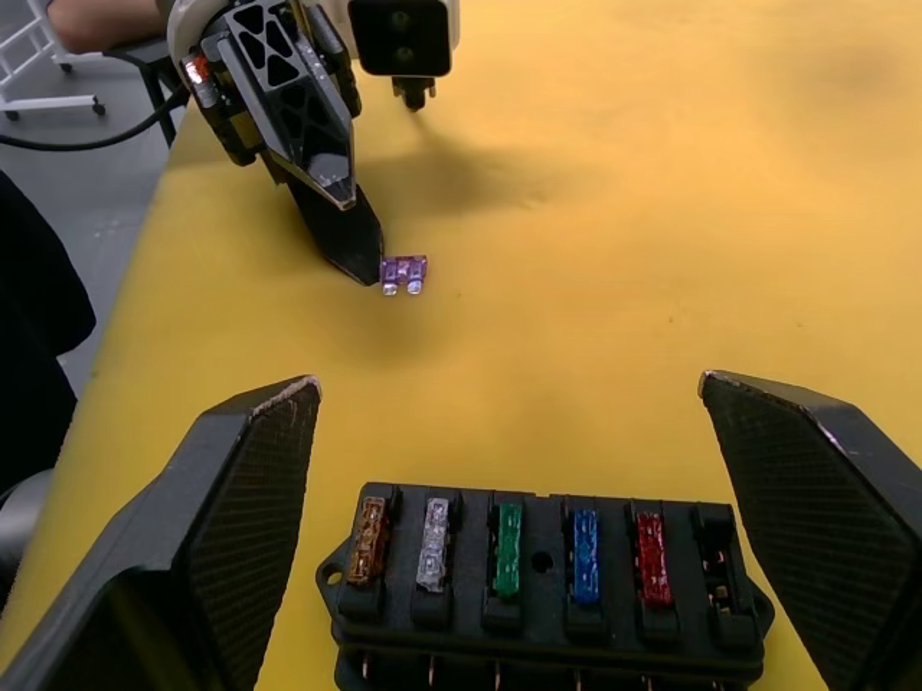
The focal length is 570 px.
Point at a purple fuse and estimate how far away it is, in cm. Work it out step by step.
Position in the image: (398, 269)
Opposite edges: (380, 276), (425, 274)
Size in the image = sqrt((425 - 380)^2 + (276 - 274)^2) = 45 px
Actual size: about 1.9 cm
Depth = focal length * actual size / size in the image = 570 * 1.9 / 45 = 24.1 cm
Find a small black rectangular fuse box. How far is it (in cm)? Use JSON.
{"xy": [510, 590], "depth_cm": 11.5}
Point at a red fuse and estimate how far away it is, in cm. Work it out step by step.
Position in the image: (651, 550)
Opposite edges: (646, 513), (658, 606)
Size in the image = sqrt((658 - 646)^2 + (606 - 513)^2) = 94 px
Actual size: about 2.0 cm
Depth = focal length * actual size / size in the image = 570 * 2.0 / 94 = 12.1 cm
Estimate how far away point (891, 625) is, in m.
0.061
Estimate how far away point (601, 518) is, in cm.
13.2
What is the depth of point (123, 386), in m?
0.212
